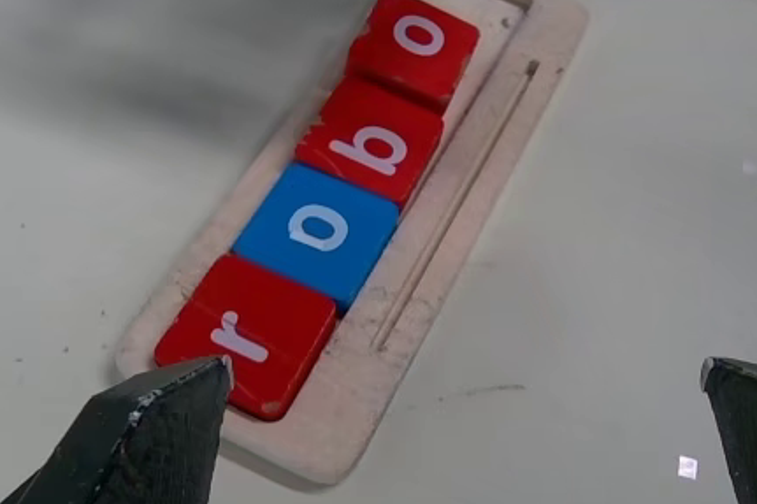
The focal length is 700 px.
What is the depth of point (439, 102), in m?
0.184
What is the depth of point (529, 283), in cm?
17.3
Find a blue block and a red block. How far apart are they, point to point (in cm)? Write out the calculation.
Blue block: pixel (317, 230), depth ~ 16.6 cm
Red block: pixel (245, 334), depth ~ 15.3 cm
Difference in the image plane ~ 2.8 cm
Depth difference = 16.6 - 15.3 = 1.3 cm
Distance = sqrt(difference in the image plane**2 + depth difference**2) = sqrt(2.8**2 + 1.3**2) = 3.1 cm
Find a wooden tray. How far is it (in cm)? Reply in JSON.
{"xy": [450, 197], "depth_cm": 18.0}
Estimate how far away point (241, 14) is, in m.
0.205
